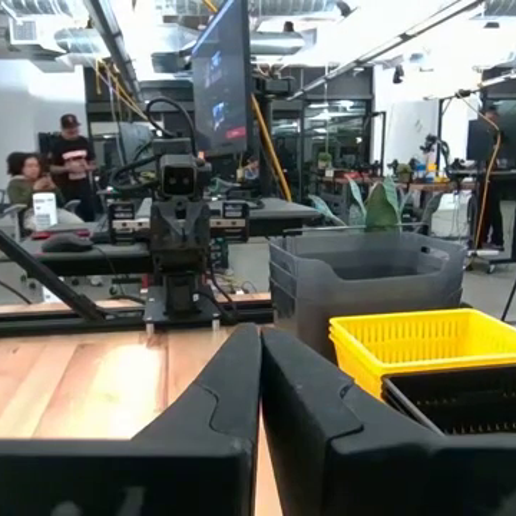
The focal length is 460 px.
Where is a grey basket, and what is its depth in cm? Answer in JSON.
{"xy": [412, 281], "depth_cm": 53.4}
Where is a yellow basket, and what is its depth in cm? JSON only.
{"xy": [443, 338], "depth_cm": 48.5}
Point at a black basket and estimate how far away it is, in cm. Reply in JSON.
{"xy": [466, 402], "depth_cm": 35.1}
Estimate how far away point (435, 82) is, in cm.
487.3
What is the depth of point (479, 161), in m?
3.837
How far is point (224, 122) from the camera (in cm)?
125.0
